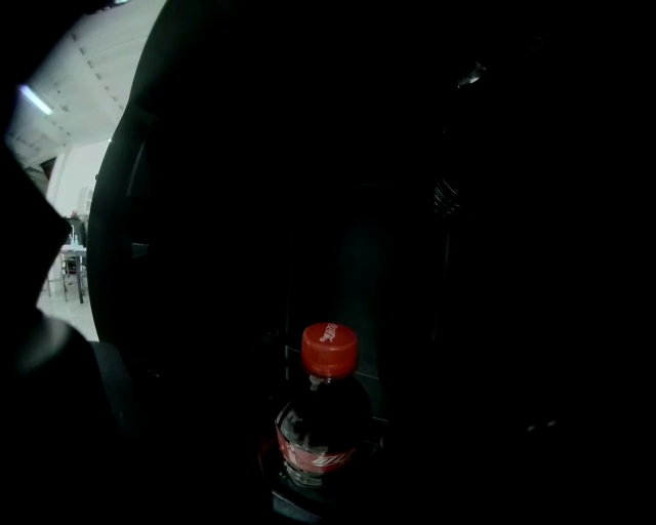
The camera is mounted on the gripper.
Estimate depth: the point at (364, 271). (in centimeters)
About 25.3 cm from the camera.
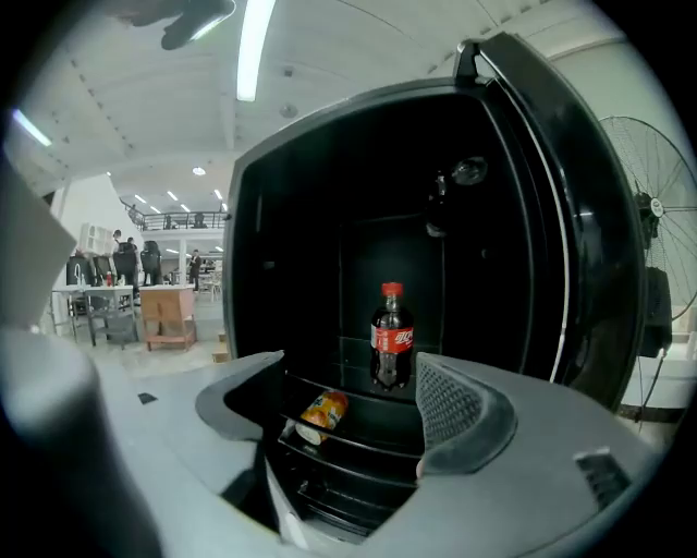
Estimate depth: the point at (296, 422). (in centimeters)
About 22.1 cm from the camera.
